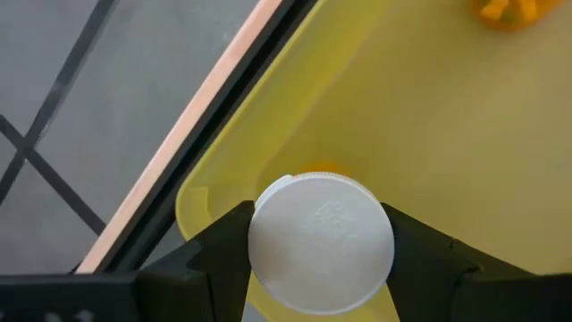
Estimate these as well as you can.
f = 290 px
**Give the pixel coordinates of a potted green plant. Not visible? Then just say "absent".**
absent

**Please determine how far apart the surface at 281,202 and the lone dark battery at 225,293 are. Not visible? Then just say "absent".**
absent

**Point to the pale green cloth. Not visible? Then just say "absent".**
absent

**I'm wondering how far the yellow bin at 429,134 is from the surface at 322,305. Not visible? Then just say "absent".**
~12.3 cm

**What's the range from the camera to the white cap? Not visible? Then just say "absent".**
~8.6 cm

